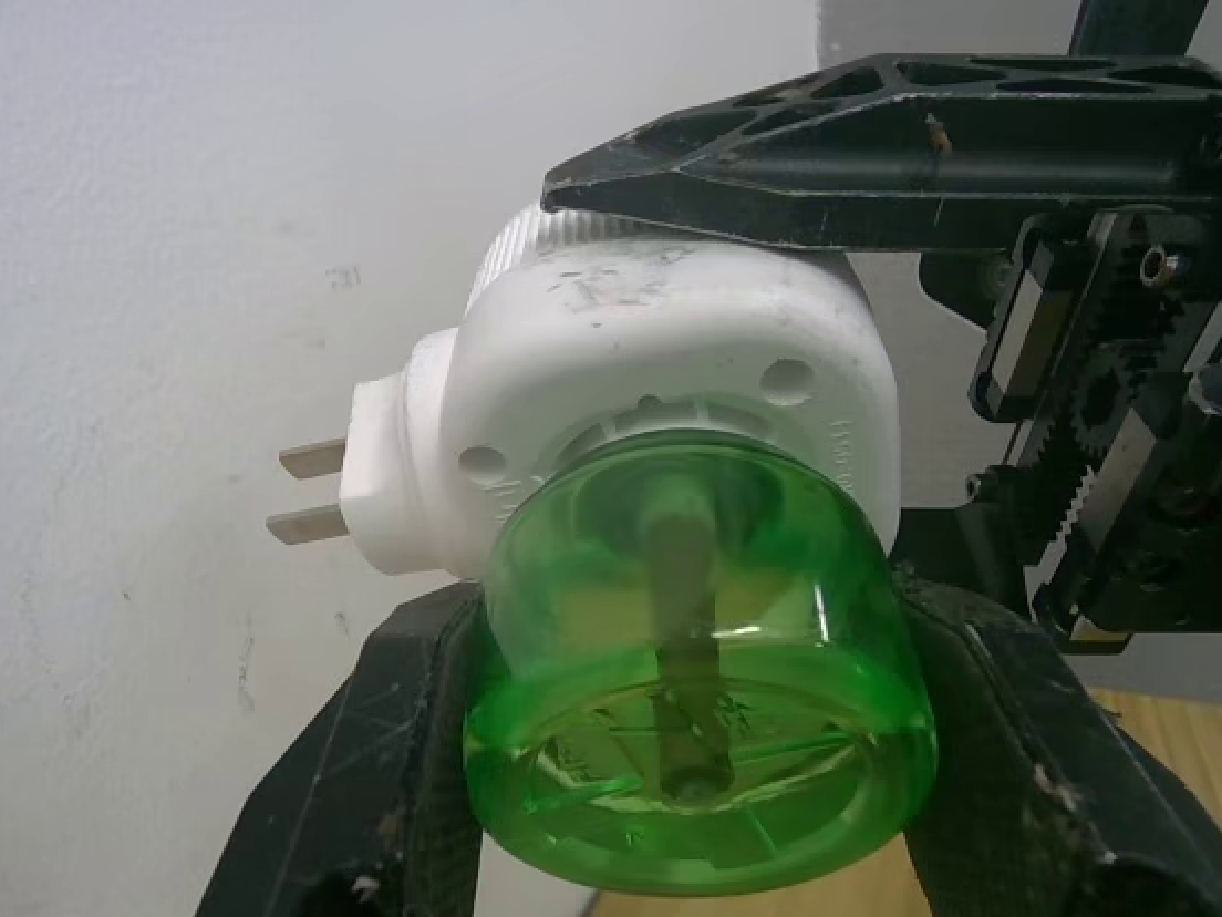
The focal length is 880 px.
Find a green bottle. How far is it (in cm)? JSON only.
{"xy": [700, 718], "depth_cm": 7.3}
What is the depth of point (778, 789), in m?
0.077
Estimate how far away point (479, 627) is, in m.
0.083
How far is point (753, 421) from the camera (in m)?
0.086
